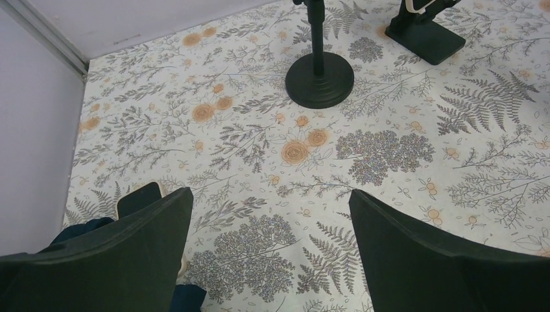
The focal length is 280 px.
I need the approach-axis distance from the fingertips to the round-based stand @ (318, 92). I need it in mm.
282
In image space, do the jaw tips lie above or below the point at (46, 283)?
above
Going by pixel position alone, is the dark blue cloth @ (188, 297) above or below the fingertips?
below
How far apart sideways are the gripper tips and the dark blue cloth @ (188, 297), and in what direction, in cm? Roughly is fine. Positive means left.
+10
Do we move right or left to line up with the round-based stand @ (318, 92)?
right
